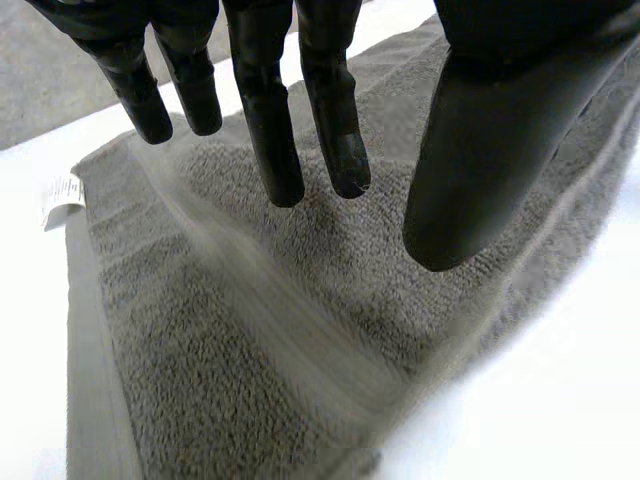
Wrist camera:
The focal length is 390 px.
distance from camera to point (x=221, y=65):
0.700 metres
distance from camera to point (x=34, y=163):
0.491 metres
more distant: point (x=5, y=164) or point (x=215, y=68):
point (x=215, y=68)
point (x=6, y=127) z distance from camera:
0.576 metres
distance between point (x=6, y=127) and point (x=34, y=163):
0.152 metres
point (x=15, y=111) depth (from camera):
0.576 metres
